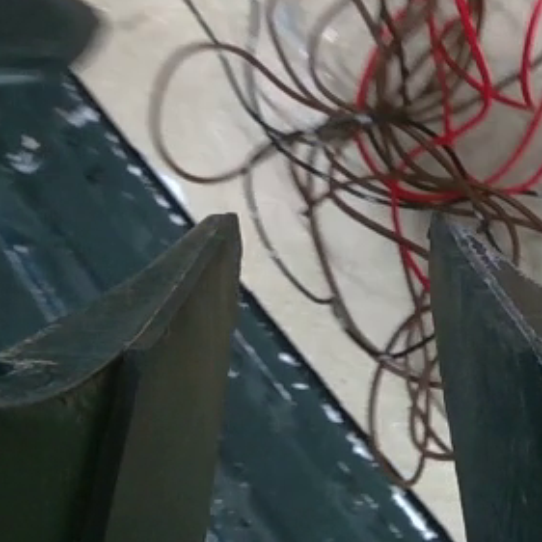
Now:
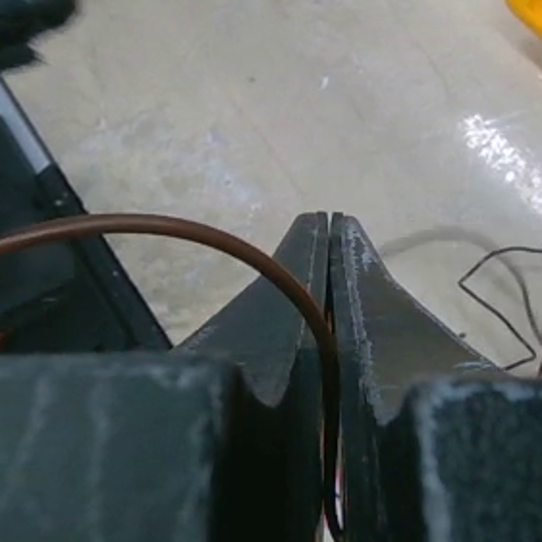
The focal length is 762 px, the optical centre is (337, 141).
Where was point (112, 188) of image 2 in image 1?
out of view
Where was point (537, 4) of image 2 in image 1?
out of view
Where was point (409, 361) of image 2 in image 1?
on the gripper
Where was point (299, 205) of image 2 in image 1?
out of view
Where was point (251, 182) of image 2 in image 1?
out of view
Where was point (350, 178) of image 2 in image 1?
out of view
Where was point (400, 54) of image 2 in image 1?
out of view
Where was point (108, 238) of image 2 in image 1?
out of view
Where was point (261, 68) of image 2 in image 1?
out of view
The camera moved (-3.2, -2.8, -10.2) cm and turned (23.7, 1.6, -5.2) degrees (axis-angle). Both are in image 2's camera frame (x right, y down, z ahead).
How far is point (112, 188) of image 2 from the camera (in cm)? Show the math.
Same point in image 1: out of view, so can't triangulate
Depth by eye ≈ 41.8 cm
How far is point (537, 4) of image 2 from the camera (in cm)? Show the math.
Same point in image 1: out of view, so can't triangulate
Depth by eye ≈ 33.0 cm
